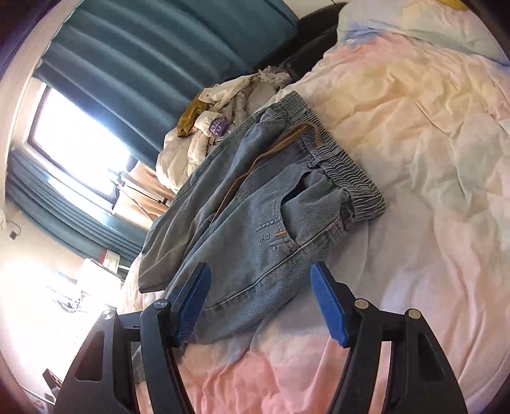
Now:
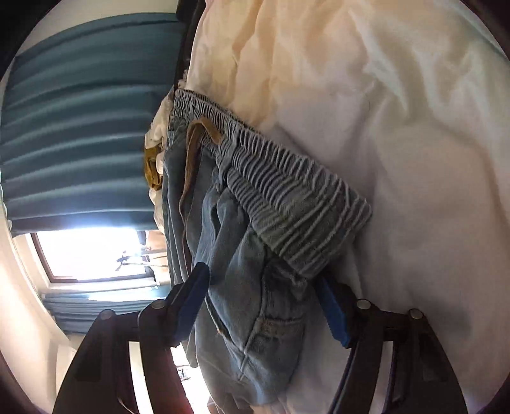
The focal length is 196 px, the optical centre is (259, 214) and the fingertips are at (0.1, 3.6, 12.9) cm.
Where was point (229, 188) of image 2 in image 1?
[324, 169]
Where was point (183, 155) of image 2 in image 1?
[277, 132]
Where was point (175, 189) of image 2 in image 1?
[256, 147]
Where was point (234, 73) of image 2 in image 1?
[345, 117]
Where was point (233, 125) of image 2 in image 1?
[336, 144]
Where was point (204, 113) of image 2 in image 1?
[316, 123]
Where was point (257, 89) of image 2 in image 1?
[354, 137]
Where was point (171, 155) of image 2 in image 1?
[268, 126]
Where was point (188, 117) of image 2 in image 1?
[293, 113]
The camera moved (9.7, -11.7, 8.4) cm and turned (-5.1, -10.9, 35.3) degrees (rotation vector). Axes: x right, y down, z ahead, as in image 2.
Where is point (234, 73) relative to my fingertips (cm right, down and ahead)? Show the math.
In image 1: (345, 117)
Lens distortion: too large to triangulate
Depth by eye ≈ 17.8 cm
Right of the camera ≈ -2.8 cm
Down from the camera ≈ -15.9 cm
From the fingertips = (right, down, depth) - fingertips = (-2.8, -15.9, 17.8) - (0.1, 3.6, 12.9) = (-2.9, -19.5, 4.9) cm
Is that point where the fingertips would close? no
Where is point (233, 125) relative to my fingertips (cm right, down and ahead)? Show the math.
In image 1: (336, 144)
Lens distortion: too large to triangulate
Depth by eye ≈ 15.5 cm
Right of the camera ≈ -2.2 cm
Down from the camera ≈ -7.6 cm
From the fingertips = (right, down, depth) - fingertips = (-2.2, -7.6, 15.5) - (0.1, 3.6, 12.9) = (-2.3, -11.2, 2.6) cm
Is that point where the fingertips would close? no
